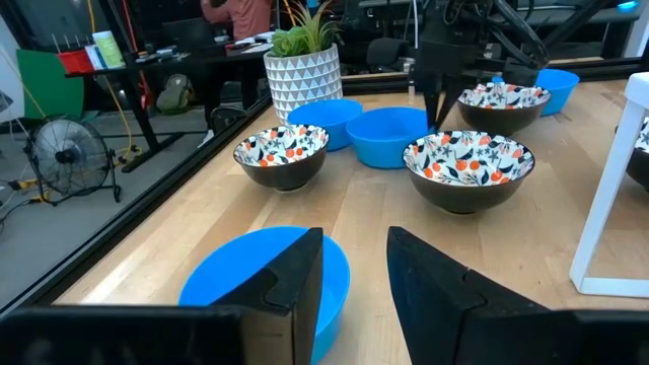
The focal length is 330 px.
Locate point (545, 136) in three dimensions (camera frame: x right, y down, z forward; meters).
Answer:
(0.307, -0.070, 0.459)

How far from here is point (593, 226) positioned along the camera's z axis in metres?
0.213

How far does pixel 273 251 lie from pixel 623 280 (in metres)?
0.266

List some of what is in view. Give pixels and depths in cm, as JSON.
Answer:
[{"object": "green plant", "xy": [302, 70], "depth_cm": 54.1}]

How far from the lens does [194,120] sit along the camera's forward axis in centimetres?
313.4

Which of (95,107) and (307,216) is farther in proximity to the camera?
(95,107)

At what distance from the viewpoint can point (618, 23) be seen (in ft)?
2.674

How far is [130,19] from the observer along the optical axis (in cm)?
295.1

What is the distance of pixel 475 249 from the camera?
0.293m

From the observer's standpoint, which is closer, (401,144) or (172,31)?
(401,144)

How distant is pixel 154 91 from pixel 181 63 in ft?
5.548

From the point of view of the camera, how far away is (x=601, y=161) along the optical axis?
1.268ft

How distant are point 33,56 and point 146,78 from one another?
93.1 centimetres

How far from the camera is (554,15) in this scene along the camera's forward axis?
0.884 m

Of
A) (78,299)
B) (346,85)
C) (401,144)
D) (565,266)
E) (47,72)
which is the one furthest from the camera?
(47,72)

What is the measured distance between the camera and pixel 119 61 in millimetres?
2002

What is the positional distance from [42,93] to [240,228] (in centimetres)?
389.0

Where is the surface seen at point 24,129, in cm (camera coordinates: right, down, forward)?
(-283.1, -53.0, 304.0)
